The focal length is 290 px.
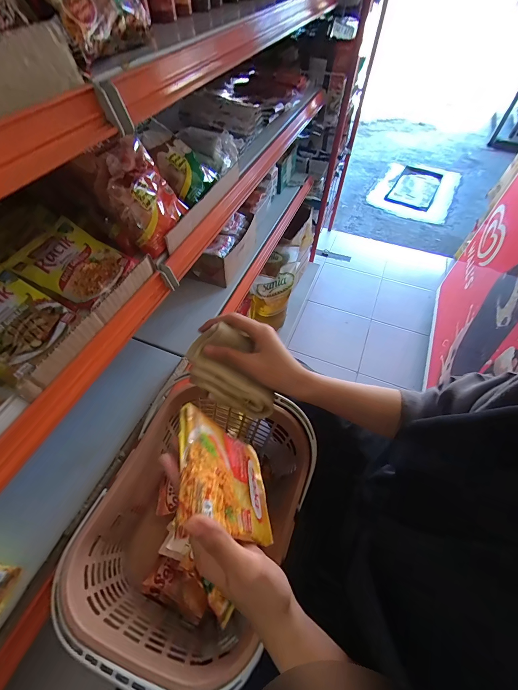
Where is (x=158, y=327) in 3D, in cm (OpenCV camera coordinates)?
(-22.9, -3.9, 66.4)

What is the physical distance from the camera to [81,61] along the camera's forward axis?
0.241 meters

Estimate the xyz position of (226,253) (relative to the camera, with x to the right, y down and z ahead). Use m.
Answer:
(-0.076, -0.216, 0.687)

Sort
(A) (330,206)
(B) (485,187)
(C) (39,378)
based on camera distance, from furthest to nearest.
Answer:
(B) (485,187) → (A) (330,206) → (C) (39,378)

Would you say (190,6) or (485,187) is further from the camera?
(485,187)

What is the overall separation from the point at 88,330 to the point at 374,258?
1.707 m

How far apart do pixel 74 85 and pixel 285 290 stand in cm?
83.2

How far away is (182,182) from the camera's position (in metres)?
0.460

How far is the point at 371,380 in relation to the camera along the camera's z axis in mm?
1158

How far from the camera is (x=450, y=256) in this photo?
1.563 m

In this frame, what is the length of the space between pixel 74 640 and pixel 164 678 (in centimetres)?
11.9

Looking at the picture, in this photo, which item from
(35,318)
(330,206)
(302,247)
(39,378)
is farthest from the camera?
(330,206)

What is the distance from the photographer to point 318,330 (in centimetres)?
142.6

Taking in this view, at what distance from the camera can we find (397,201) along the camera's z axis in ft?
7.025

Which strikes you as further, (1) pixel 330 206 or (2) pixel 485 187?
(2) pixel 485 187

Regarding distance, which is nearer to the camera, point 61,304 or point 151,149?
point 61,304

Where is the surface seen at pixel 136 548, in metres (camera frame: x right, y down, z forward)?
(-0.247, 0.411, 0.586)

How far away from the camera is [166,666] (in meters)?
0.369

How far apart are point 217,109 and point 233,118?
4.7 cm

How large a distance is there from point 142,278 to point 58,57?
0.213 metres

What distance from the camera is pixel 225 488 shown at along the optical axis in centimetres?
24.8

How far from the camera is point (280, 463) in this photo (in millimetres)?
703

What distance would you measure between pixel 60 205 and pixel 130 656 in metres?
0.585
